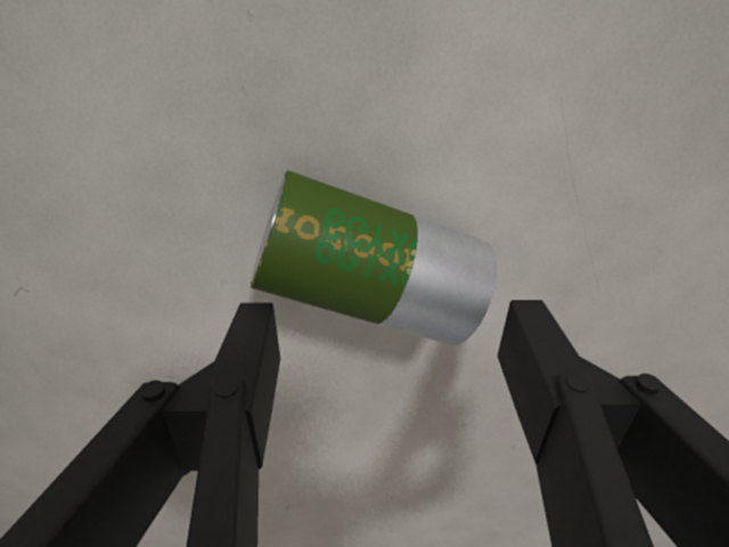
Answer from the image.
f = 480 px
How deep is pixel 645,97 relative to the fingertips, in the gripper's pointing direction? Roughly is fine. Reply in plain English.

3 centimetres forward.

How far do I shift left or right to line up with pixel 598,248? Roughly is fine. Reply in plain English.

Around 7 centimetres to the right.

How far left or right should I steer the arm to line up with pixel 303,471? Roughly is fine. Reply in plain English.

Just about 4 centimetres to the left.

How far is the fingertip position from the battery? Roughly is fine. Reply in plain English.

Around 2 centimetres, I'd say.

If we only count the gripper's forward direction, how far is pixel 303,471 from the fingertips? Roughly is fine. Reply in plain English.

Roughly 4 centimetres ahead of the tips.

